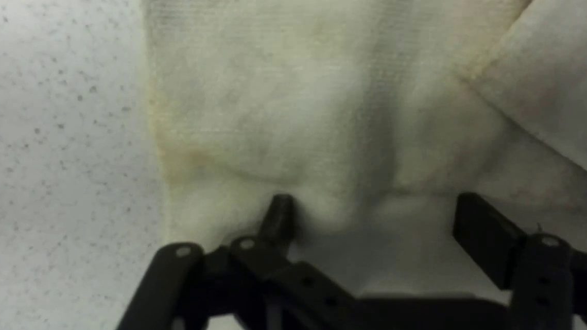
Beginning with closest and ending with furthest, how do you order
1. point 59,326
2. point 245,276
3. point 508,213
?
point 245,276 → point 508,213 → point 59,326

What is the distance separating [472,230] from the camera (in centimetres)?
15.1

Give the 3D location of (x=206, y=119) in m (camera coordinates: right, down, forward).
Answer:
(-0.033, -0.017, 0.145)

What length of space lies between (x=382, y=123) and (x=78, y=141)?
0.121m

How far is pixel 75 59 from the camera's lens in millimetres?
141

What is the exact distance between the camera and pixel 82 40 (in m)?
0.138

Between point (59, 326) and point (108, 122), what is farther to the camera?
point (59, 326)

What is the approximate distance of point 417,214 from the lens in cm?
16.4

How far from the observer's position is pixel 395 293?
0.178 m

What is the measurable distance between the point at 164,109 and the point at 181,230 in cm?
5.2

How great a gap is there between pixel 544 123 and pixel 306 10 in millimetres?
99

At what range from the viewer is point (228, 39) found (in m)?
0.137

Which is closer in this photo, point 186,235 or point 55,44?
point 55,44

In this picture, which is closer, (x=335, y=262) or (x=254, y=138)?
(x=254, y=138)

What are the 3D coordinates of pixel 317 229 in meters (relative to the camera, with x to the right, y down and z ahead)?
(0.010, 0.028, 0.163)

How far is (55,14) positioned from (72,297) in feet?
0.405

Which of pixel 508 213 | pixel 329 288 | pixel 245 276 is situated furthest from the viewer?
pixel 508 213

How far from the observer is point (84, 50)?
13.9 centimetres

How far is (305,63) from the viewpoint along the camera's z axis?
141 millimetres

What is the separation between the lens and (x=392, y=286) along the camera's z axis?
0.177 m

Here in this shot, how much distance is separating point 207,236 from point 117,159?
0.159 feet

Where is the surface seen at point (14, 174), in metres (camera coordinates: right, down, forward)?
(-0.114, 0.004, 0.157)

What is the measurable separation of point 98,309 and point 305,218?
4.26 inches
